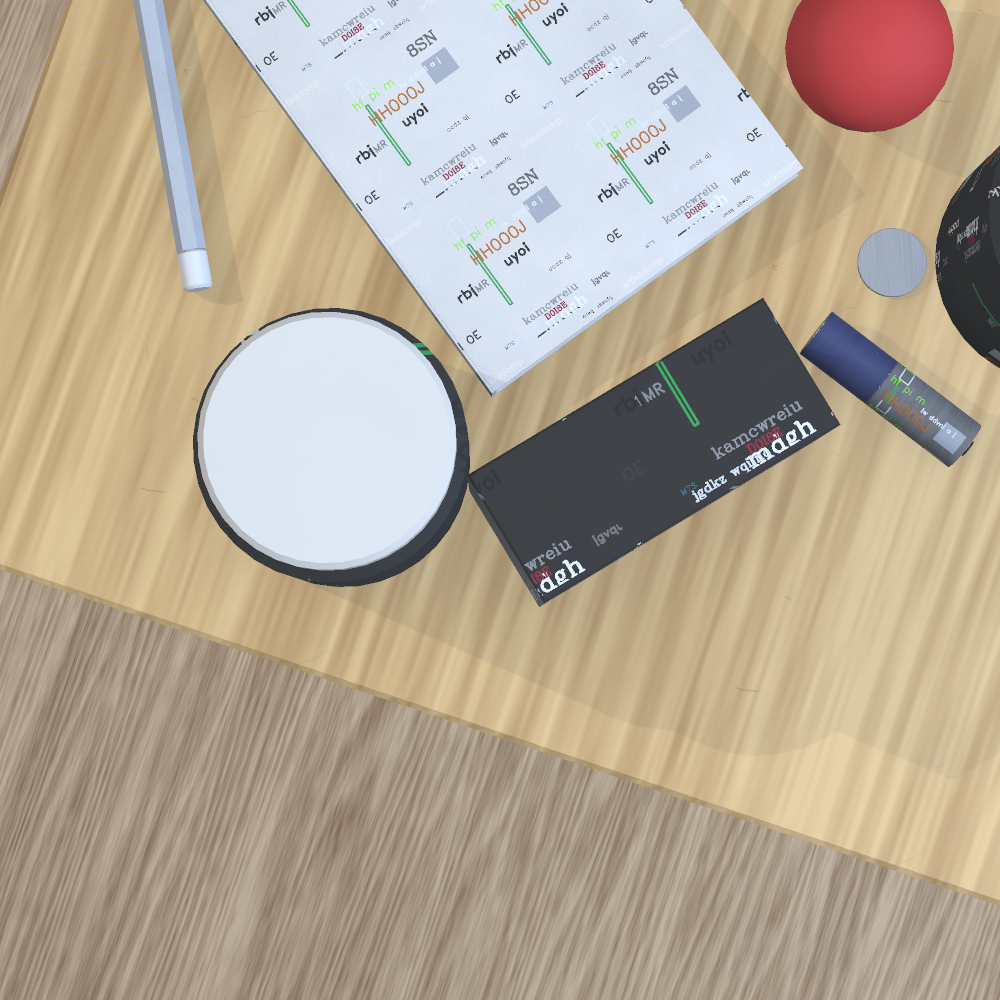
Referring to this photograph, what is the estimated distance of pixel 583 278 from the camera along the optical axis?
2.971ft

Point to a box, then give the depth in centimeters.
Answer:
[651, 452], 82.5 centimeters

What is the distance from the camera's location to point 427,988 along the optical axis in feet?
5.052

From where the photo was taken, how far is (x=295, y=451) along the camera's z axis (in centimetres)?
82.0

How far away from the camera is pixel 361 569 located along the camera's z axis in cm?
83.5

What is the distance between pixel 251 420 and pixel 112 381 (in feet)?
0.379

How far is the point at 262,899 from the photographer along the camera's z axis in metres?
1.543

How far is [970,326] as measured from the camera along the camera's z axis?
0.894 metres

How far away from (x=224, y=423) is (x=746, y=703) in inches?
8.52

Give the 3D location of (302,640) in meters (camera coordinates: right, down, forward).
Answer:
(-0.069, 0.049, 0.914)

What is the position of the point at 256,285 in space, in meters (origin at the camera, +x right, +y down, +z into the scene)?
(-0.085, -0.075, 0.921)

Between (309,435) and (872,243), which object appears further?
(872,243)

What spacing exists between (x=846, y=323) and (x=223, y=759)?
2.397ft

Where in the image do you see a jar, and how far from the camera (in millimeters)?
(332, 447), 820 millimeters

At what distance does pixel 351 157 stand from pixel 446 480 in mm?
146

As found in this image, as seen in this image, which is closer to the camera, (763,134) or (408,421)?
(408,421)

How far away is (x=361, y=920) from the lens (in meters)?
1.542

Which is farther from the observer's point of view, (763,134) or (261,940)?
(261,940)

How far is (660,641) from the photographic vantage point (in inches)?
35.99
